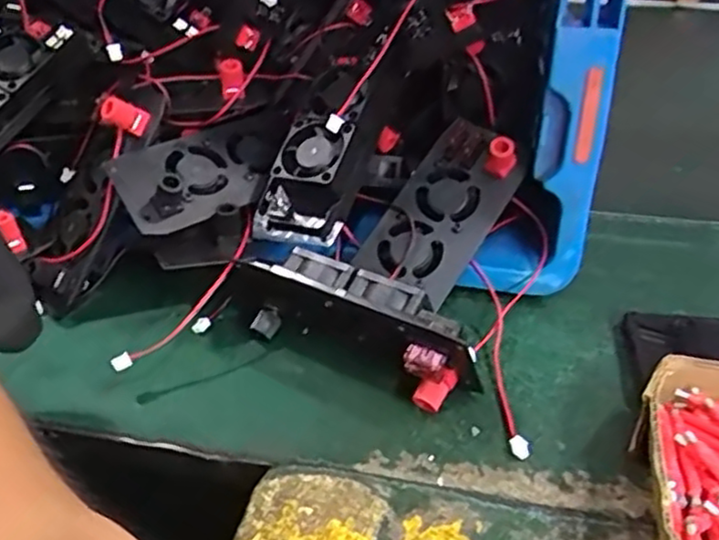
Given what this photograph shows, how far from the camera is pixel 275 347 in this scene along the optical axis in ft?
1.315

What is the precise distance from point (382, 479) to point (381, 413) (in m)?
0.045

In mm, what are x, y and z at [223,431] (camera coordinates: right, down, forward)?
(-65, 77, 350)

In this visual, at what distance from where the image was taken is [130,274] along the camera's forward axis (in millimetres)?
462

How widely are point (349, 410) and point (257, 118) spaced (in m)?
0.208

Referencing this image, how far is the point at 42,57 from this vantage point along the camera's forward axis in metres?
0.454

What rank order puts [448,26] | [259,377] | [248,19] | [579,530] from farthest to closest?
1. [248,19]
2. [448,26]
3. [259,377]
4. [579,530]

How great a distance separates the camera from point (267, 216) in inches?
16.52

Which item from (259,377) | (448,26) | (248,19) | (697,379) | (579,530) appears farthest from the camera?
(248,19)

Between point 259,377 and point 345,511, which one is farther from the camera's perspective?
point 259,377

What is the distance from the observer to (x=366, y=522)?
303mm

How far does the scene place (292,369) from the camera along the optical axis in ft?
1.270

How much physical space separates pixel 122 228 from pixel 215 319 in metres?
0.106

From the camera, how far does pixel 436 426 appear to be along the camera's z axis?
354 mm

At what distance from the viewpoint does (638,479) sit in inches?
12.64

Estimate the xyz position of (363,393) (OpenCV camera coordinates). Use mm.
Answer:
(2, 63, 371)

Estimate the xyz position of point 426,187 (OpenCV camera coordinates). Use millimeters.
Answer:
(40, -49, 432)

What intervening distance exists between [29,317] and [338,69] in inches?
8.80

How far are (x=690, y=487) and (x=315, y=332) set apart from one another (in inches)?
7.92

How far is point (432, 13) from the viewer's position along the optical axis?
417mm

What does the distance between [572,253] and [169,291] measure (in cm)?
24.2

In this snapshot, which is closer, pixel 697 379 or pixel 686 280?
pixel 697 379

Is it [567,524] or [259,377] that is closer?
[567,524]
